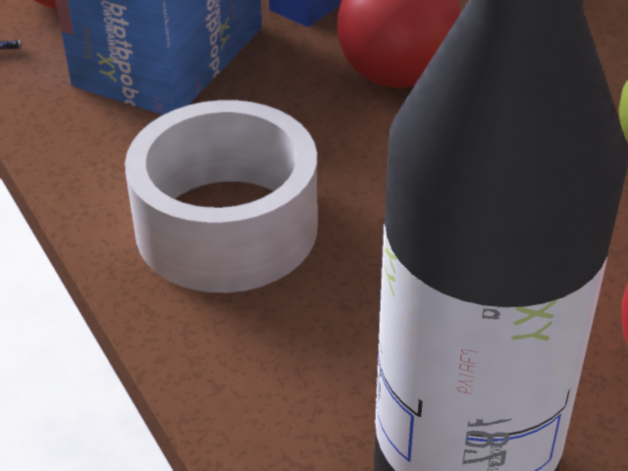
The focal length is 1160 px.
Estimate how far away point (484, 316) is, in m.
0.371
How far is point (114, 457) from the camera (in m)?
1.594
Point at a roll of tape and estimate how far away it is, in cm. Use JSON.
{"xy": [226, 234], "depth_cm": 55.4}
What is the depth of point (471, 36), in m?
0.333
